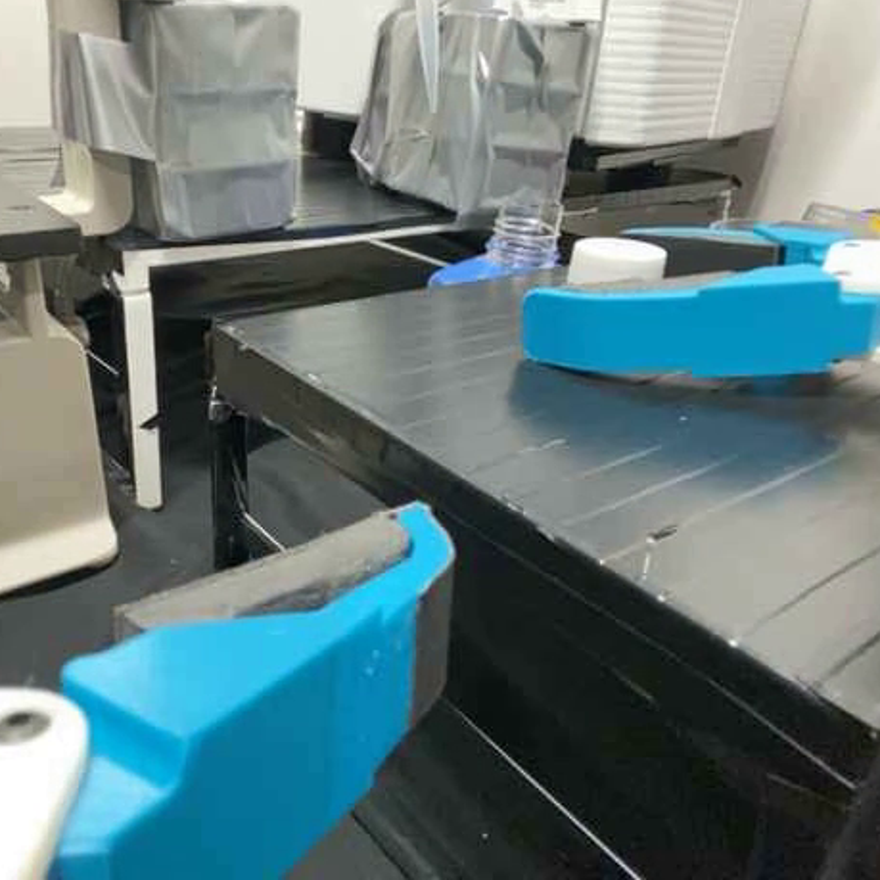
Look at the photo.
Test: the grey-wrapped block at pixel [497, 137] width greater than 200 mm?
nope
What depth would a depth sensor at the camera report for the white cap at pixel [599, 257]? I need it in mm. No need to be exact. Answer in a sentence.
The range from the camera to the white cap at pixel [599, 257] is 350 mm.
camera to the grey-wrapped block at pixel [497, 137] distance pls
I need it in mm. No need to be exact. Answer in a sentence.
The z-distance from the camera to the grey-wrapped block at pixel [497, 137] is 502 mm.
